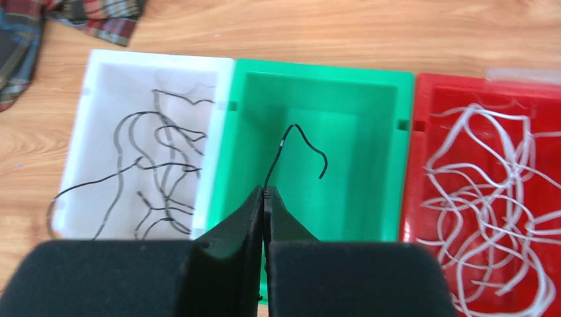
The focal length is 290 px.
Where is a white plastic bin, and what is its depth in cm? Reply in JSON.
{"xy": [125, 74], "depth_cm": 23.2}
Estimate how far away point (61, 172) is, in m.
0.305
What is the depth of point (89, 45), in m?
0.317
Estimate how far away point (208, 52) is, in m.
0.292
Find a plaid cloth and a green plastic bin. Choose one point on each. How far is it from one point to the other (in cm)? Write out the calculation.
Plaid cloth: at (104, 18), depth ≈ 30.7 cm
Green plastic bin: at (347, 104), depth ≈ 23.1 cm
Offset across the image ≈ 26.9 cm
Depth offset = 30.7 - 23.1 = 7.6 cm
Total distance = sqrt(offset across the image^2 + depth offset^2) = sqrt(26.9^2 + 7.6^2) = 28.0 cm
